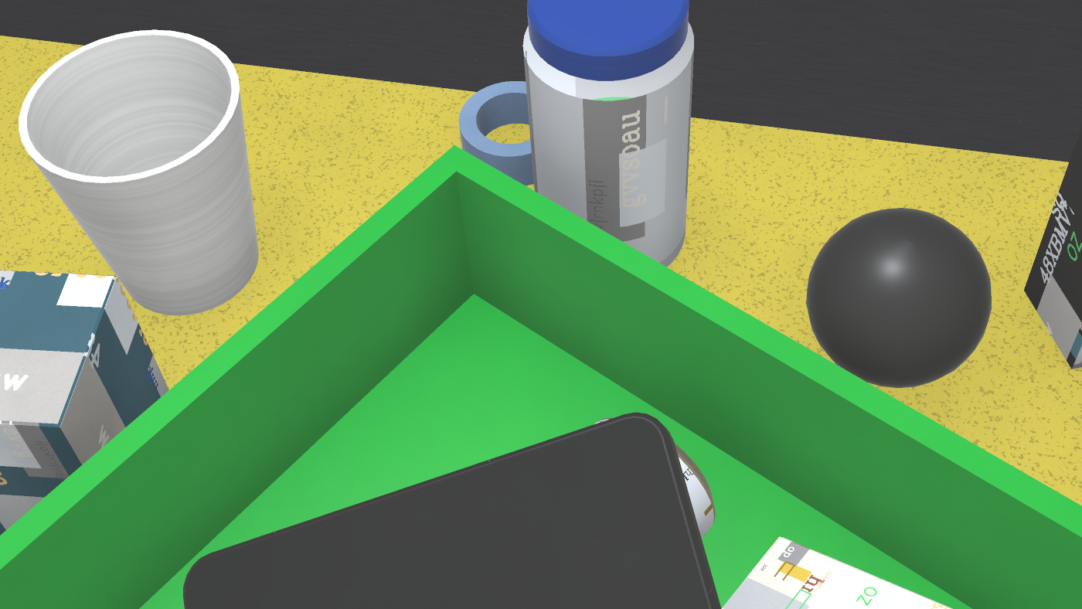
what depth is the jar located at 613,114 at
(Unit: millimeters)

Roughly 487 mm

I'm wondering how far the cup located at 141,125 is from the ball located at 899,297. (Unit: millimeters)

Roughly 308 mm

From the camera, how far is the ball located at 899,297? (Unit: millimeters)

Roughly 483 mm

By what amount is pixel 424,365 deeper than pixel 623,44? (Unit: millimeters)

Roughly 76 mm

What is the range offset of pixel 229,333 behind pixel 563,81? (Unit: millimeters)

Roughly 79 mm

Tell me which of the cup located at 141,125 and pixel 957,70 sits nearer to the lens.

The cup located at 141,125

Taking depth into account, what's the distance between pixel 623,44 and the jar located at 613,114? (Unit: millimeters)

Roughly 28 mm

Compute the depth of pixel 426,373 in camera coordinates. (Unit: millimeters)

Roughly 543 mm

